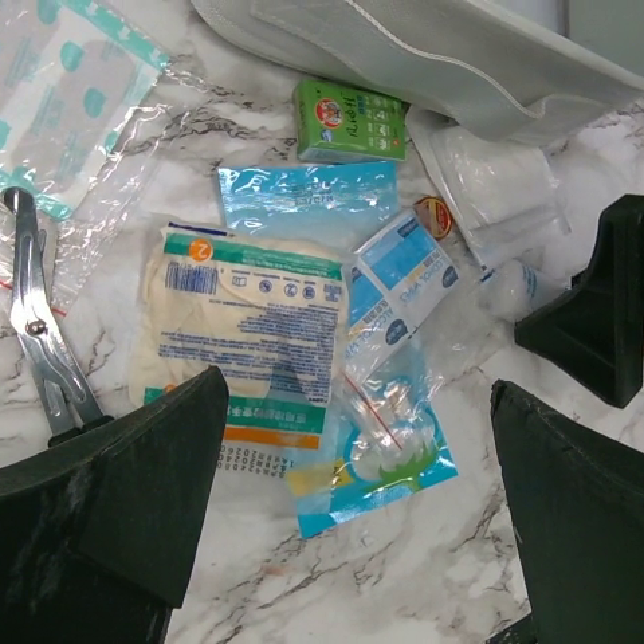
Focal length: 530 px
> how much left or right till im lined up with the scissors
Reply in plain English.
119mm to the left to line up with the scissors.
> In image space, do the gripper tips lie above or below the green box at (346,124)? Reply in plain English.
The gripper tips appear below the green box at (346,124) in the shot.
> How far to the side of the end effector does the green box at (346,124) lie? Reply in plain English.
Probably 8mm to the left.
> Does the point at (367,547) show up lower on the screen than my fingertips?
Yes.
